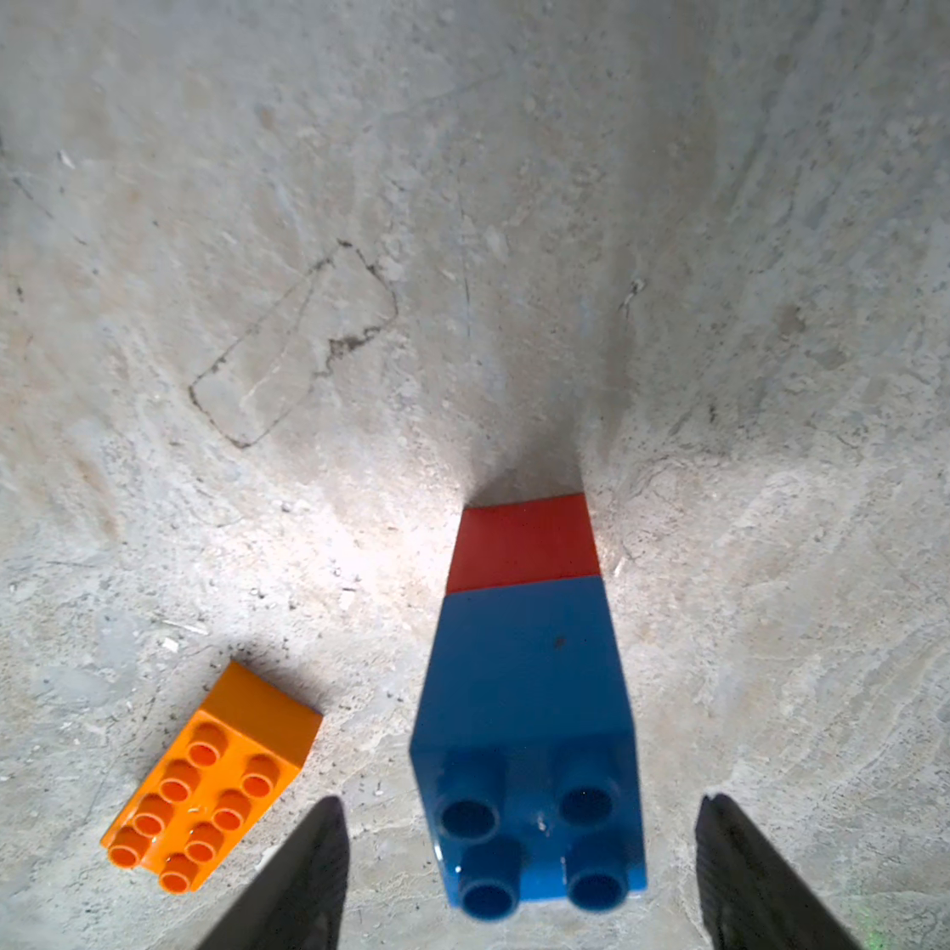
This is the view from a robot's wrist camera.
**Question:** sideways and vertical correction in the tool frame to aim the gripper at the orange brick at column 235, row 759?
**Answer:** Left: 7.7 cm, then down: 4.1 cm.

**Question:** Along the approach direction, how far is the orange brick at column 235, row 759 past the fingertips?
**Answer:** 4.8 cm.

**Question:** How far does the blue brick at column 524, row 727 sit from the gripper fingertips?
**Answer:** 2.7 cm.

